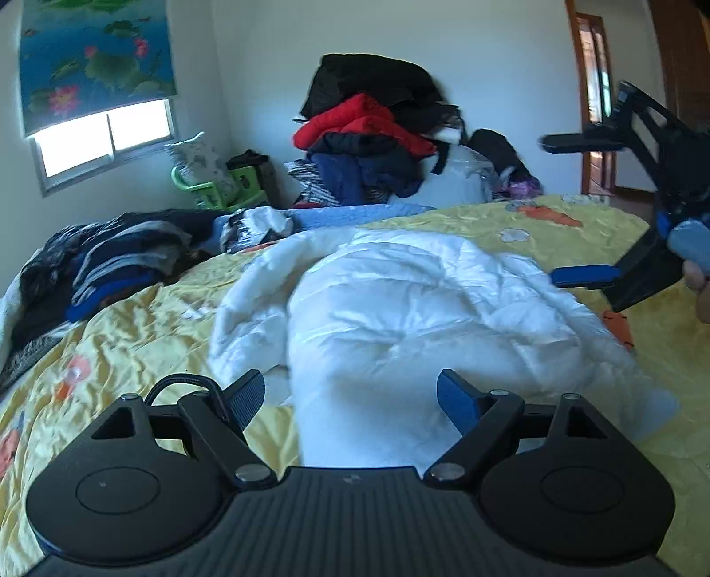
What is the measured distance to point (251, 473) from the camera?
0.193ft

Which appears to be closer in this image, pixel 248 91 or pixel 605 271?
pixel 605 271

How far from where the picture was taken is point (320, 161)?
1.451m

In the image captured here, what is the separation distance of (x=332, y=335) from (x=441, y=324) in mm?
75

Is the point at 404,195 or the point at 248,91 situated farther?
the point at 248,91

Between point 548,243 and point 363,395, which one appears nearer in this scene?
point 363,395

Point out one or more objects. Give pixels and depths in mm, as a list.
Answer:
- yellow bedspread [133,329]: 447 mm
- white padded jacket [422,320]: 223 mm

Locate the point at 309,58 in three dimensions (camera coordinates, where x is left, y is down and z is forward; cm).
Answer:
(28.4, -161.8, 184.4)

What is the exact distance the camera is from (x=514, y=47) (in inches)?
52.83

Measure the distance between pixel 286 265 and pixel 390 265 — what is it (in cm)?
10.7

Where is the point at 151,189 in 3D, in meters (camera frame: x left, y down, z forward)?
(1.334, -0.698, 1.849)

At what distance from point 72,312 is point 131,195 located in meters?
1.566

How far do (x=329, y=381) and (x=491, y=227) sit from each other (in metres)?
0.510

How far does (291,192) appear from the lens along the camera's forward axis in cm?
231.0

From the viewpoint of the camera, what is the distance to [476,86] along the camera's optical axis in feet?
5.163

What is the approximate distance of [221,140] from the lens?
7.680ft

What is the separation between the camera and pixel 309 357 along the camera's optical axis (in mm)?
232

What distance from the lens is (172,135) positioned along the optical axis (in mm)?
1941
